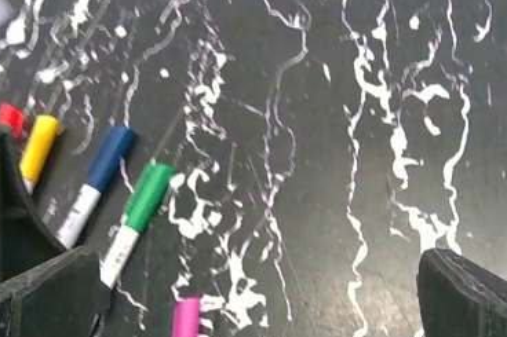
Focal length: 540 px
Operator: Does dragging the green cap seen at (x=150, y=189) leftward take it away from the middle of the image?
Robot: yes
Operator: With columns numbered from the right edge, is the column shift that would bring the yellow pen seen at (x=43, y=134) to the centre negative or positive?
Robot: negative
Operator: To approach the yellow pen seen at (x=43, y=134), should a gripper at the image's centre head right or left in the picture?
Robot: left
